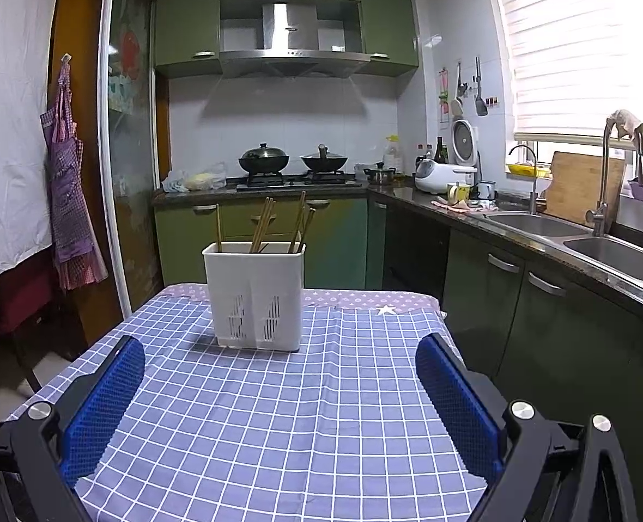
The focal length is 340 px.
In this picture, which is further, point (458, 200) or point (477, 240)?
point (458, 200)

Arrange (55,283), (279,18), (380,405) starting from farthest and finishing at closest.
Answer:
(279,18) → (55,283) → (380,405)

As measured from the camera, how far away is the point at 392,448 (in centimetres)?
32.0

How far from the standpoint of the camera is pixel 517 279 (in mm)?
828

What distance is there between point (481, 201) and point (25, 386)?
239.6 cm

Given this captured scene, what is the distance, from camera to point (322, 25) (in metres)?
2.117

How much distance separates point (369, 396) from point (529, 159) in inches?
63.28

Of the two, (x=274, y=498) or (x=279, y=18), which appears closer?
(x=274, y=498)

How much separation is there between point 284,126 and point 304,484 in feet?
7.745

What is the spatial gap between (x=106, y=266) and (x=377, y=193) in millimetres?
1457

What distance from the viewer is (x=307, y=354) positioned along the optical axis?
0.503 meters

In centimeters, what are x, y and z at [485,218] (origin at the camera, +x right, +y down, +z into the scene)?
(58.9, -14.3, 108.8)

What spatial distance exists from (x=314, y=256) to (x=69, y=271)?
4.551 feet

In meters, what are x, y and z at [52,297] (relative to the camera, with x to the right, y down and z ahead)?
(-1.292, 0.196, 1.241)

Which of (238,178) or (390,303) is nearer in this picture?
(390,303)

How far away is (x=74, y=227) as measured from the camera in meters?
1.129

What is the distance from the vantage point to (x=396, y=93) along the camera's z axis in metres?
2.382

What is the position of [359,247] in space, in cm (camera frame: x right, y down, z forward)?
(23.9, -8.4, 210.6)

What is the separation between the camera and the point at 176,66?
67.98 inches

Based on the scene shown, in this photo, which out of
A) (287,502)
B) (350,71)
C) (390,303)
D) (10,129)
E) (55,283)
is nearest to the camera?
(287,502)

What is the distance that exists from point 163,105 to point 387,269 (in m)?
1.826

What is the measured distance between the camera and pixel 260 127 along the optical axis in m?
2.259

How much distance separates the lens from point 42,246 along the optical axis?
1060 mm
